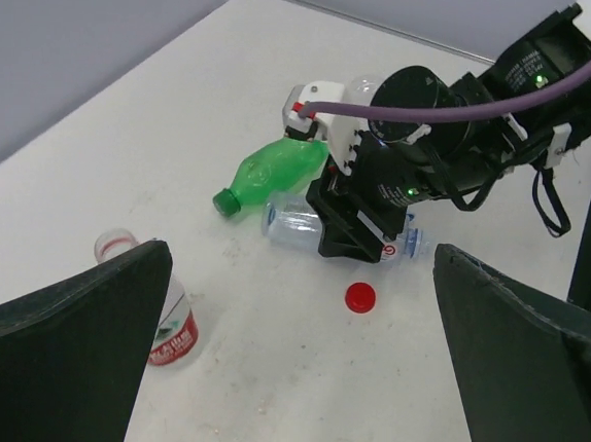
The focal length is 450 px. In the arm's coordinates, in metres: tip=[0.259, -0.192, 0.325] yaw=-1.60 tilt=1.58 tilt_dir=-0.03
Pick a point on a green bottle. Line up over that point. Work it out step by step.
Green bottle: pixel (289, 158)
Spot straight below the gripper: below the image
Offset right in the image ~ -0.025 m
Offset up in the image ~ 0.305 m
Image right, in the arm's axes = (cos(yaw), sin(yaw)) = (cos(-1.60), sin(-1.60)) = (-0.029, -1.000)
Image up, in the arm's axes = (-sin(yaw), cos(yaw)) = (1.000, -0.029)
Move = offset right * image right + offset up * image up = -0.025 * (-0.029, -1.000) + 0.305 * (1.000, -0.029) = (0.306, 0.016) m
New position = tip + move = (0.259, -0.192) + (0.306, 0.016) = (0.565, -0.176) m
Length of the move = sqrt(0.306**2 + 0.016**2) = 0.306 m
Already lined up (within 0.02 m)? 0.306 >= 0.02, so no
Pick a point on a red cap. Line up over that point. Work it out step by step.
Red cap: pixel (358, 293)
Spot straight below the gripper: below the image
Offset right in the image ~ 0.056 m
Offset up in the image ~ 0.148 m
Image right, in the arm's axes = (cos(yaw), sin(yaw)) = (cos(-1.60), sin(-1.60)) = (-0.029, -1.000)
Image up, in the arm's axes = (-sin(yaw), cos(yaw)) = (1.000, -0.029)
Move = offset right * image right + offset up * image up = 0.056 * (-0.029, -1.000) + 0.148 * (1.000, -0.029) = (0.146, -0.060) m
New position = tip + move = (0.259, -0.192) + (0.146, -0.060) = (0.405, -0.252) m
Length of the move = sqrt(0.146**2 + (-0.060)**2) = 0.158 m
Already lined up (within 0.02 m)? 0.158 >= 0.02, so no
